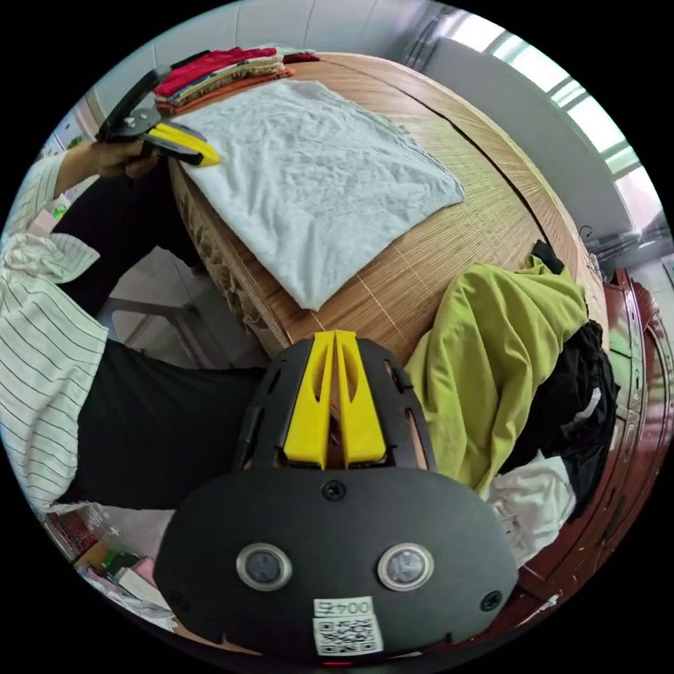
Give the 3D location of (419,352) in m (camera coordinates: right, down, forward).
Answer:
(0.081, 0.010, 0.186)

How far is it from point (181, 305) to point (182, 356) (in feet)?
0.678

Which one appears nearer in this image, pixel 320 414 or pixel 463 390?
pixel 320 414

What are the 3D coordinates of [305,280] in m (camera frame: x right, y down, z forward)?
(-0.034, -0.063, 0.194)

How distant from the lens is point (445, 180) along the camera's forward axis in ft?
0.773

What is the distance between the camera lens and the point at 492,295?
170 millimetres

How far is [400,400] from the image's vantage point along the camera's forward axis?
0.075 meters

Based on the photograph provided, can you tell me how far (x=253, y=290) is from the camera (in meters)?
0.196

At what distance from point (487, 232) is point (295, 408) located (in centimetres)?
42.8

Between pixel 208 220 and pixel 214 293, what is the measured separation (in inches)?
23.26

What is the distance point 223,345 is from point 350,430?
2.476 ft

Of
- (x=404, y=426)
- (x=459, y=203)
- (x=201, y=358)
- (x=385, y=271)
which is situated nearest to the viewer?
(x=404, y=426)

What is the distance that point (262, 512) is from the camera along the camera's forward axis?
3.8 centimetres

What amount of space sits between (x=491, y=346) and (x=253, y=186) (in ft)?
1.119

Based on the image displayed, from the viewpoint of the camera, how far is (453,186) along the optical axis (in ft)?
0.795

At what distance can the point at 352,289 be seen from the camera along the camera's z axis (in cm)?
21.4

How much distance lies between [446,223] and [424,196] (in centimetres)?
5.7

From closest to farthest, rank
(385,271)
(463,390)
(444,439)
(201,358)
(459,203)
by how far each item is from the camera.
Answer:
(444,439), (463,390), (385,271), (459,203), (201,358)

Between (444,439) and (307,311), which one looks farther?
(307,311)

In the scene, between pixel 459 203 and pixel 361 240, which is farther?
pixel 459 203

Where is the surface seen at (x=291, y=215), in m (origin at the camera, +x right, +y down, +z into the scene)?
(-0.055, -0.146, 0.196)

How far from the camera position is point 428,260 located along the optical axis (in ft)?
0.773

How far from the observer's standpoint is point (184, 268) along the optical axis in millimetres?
651
